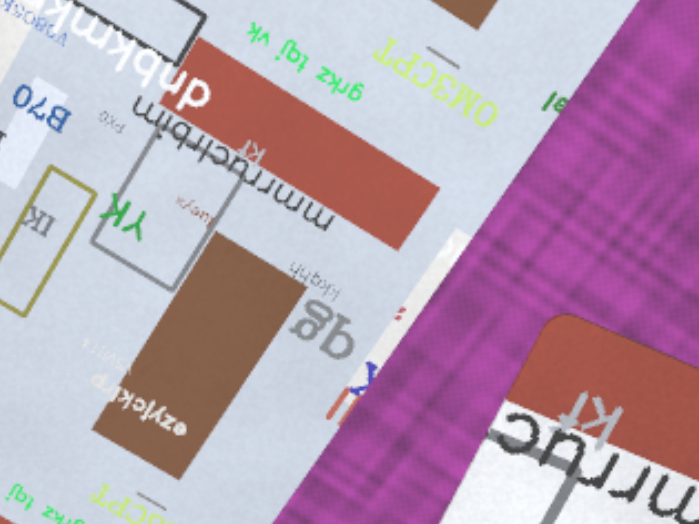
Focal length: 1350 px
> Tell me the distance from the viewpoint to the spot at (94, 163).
17.6cm.
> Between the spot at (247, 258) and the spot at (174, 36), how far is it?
3.1cm.
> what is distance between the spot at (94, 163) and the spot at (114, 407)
3.5cm.
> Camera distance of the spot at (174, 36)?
17.1cm.
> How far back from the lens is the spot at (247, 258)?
18.0cm.
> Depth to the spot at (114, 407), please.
18.6cm.
